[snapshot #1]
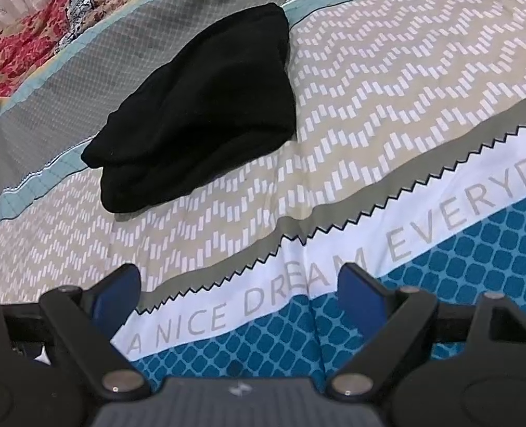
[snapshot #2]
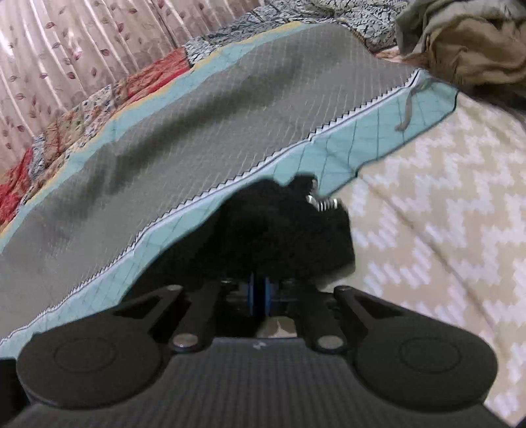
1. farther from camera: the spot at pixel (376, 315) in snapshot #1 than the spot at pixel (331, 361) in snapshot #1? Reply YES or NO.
NO.
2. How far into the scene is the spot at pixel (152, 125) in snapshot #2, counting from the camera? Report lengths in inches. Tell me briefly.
Roughly 12.4 inches from the viewpoint.
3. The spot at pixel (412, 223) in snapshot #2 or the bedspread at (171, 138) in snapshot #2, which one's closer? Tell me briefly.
The spot at pixel (412, 223) in snapshot #2 is the nearer one.
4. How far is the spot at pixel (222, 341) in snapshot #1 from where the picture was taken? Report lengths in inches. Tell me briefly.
Depth: 9.2 inches.
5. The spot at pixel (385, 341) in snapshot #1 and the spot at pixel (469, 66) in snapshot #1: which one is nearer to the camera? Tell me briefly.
That would be the spot at pixel (385, 341) in snapshot #1.
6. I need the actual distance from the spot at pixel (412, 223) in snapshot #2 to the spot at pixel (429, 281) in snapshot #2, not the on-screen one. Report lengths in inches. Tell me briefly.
My estimate is 1.8 inches.
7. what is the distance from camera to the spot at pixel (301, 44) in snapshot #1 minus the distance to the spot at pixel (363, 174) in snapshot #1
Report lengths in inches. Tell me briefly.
The spot at pixel (301, 44) in snapshot #1 is 5.9 inches farther back.
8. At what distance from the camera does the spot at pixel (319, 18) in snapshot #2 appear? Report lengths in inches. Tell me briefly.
It's about 17.7 inches away.
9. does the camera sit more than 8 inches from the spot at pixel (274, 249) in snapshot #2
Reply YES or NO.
NO.
